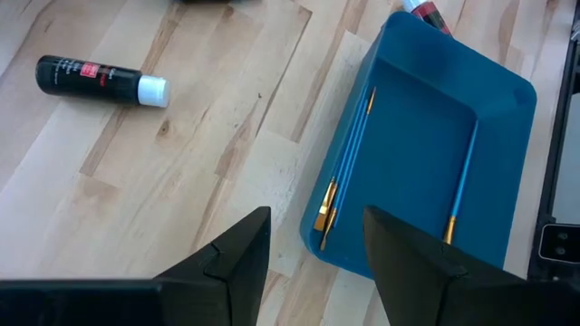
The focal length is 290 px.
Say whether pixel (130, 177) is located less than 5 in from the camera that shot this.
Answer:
No
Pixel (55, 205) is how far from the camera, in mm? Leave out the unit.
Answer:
253
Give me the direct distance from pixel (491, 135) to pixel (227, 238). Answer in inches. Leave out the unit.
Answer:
14.5
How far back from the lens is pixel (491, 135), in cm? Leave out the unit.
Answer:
34.2
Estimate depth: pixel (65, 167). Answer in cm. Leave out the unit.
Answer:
26.0
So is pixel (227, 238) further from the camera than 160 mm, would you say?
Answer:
No
